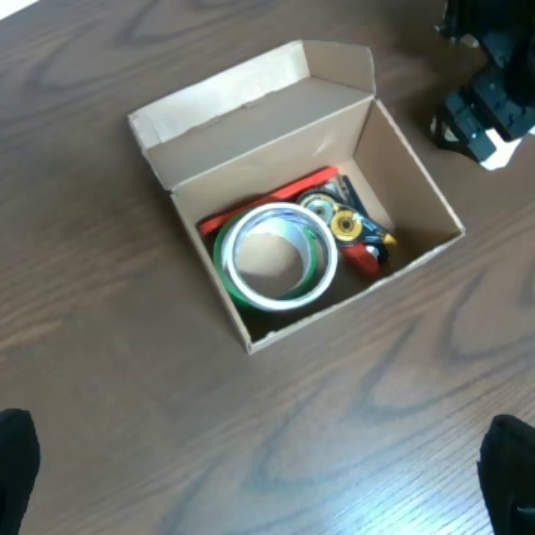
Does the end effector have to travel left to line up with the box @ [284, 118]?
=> No.
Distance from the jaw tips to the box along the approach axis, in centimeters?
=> 37.3
